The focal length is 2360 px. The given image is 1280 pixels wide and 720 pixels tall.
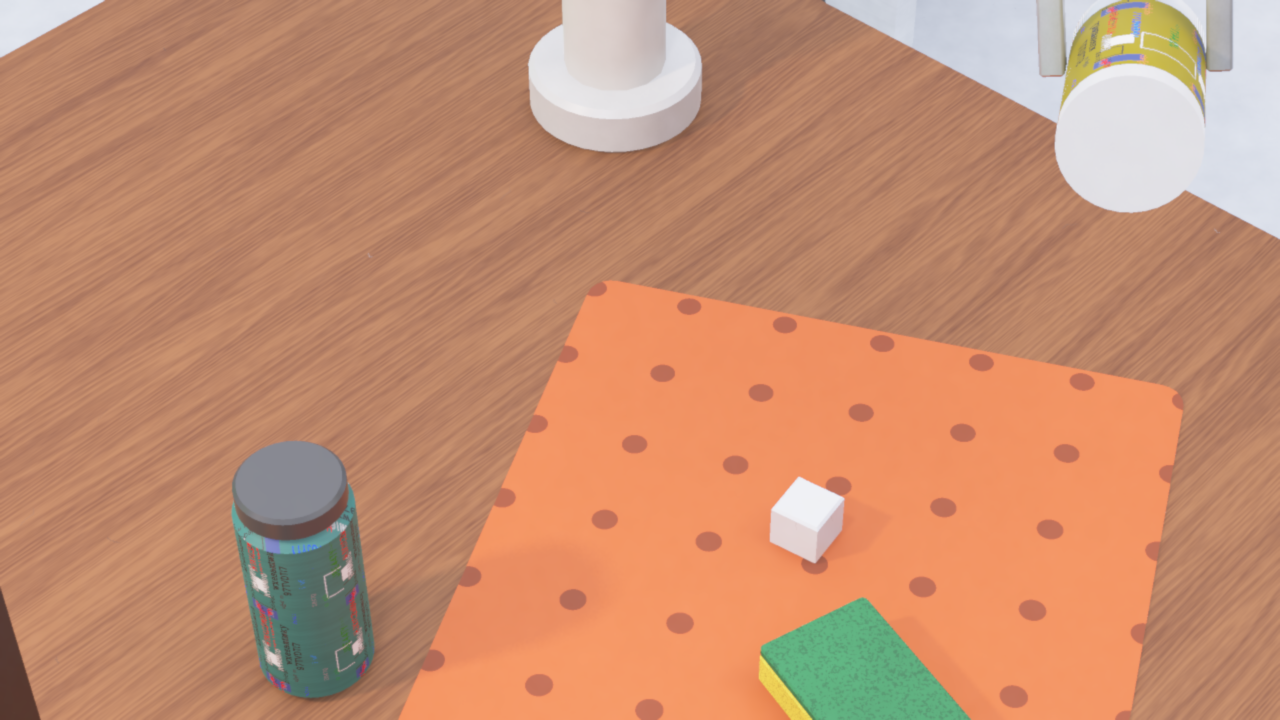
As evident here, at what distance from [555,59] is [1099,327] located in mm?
399

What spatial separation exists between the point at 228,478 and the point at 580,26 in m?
0.38

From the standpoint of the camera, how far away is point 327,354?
4.605 ft

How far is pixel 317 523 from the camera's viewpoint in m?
1.13

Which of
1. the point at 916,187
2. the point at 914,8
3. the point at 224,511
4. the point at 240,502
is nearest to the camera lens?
the point at 240,502

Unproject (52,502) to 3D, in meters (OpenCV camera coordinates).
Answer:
(-0.329, 0.080, 1.321)

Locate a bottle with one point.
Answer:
(1133, 104)

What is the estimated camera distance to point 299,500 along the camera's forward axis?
1.13m

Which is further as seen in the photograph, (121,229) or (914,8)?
(914,8)

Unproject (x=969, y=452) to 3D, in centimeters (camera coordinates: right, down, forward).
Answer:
(18.7, 5.3, 134.2)

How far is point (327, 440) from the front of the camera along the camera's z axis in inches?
53.29

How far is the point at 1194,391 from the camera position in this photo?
1.38 meters

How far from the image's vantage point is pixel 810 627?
1.22 m

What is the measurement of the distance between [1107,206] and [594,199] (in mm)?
490

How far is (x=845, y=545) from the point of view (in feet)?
4.24

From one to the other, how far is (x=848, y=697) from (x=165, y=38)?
73.0cm

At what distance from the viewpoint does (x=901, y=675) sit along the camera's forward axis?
1.20 metres

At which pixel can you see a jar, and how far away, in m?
[303,568], 1.145 m

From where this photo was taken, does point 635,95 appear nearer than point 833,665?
No
